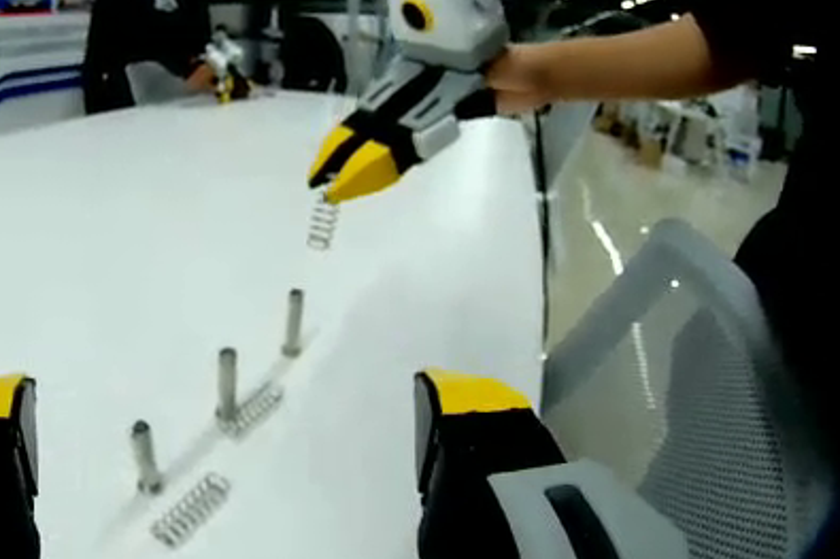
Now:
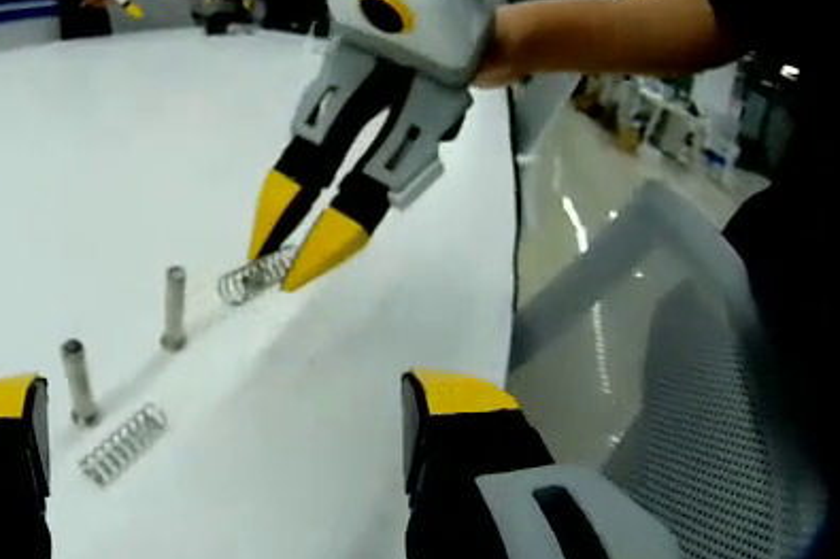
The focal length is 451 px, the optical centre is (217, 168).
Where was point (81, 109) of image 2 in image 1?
[116, 187]
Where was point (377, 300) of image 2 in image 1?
[416, 357]
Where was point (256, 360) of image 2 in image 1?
[306, 423]
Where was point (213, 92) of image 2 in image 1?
[242, 162]
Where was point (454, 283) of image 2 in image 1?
[487, 332]
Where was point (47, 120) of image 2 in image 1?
[84, 199]
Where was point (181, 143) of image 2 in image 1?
[217, 217]
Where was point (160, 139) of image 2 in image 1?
[196, 214]
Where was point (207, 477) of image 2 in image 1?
[267, 532]
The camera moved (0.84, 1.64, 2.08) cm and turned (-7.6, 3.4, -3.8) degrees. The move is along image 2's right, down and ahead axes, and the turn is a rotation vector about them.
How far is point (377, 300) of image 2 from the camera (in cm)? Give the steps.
Same point in image 1: (416, 357)
Lens distortion: too large to triangulate
Depth ≈ 32.2 cm
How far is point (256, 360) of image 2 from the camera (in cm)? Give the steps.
Same point in image 1: (306, 423)
Lens distortion: too large to triangulate
Depth ≈ 26.3 cm
